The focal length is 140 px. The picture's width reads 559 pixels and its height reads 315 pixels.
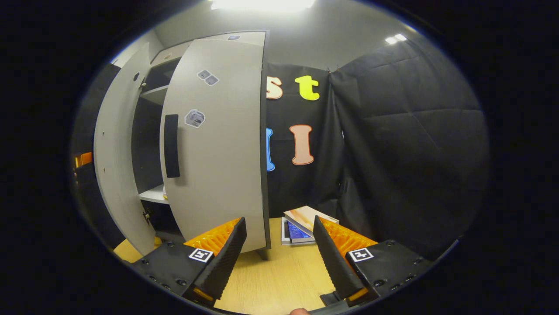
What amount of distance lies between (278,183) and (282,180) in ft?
0.14

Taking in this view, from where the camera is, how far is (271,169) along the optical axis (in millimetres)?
933

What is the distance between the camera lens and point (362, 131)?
740mm

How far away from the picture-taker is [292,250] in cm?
50.5

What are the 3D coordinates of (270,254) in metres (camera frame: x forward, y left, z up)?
(0.471, 0.042, -0.455)

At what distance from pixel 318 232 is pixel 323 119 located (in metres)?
1.02

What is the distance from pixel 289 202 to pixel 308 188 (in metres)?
0.19

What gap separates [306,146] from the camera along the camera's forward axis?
3.216 ft

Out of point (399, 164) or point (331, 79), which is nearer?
point (399, 164)

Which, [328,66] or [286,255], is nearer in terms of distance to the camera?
[286,255]

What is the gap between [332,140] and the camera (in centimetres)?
99.3

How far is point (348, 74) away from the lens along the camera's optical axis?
0.76 meters

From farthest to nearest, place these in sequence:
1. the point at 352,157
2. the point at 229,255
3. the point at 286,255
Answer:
the point at 352,157 > the point at 286,255 > the point at 229,255

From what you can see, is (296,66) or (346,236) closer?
(346,236)

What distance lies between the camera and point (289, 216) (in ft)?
2.37

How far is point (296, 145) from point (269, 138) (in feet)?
0.64

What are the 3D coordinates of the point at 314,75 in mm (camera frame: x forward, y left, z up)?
(975, -298, 844)

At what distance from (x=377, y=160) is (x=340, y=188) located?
1.453 ft

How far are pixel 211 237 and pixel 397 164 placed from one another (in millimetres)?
749

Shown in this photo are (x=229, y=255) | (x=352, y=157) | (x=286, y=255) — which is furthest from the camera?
(x=352, y=157)

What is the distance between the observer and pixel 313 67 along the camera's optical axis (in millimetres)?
978

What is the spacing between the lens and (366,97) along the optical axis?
2.123 feet

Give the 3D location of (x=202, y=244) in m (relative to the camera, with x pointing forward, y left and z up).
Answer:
(0.078, 0.061, -0.075)
